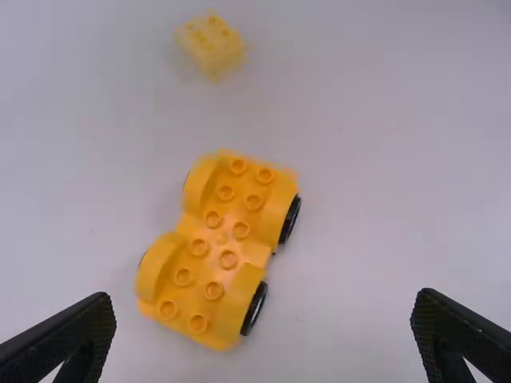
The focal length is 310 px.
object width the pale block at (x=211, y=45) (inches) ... 1.8
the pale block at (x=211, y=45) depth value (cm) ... 21.4
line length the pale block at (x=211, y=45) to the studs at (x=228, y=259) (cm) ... 14.9
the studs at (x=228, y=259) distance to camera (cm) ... 15.6
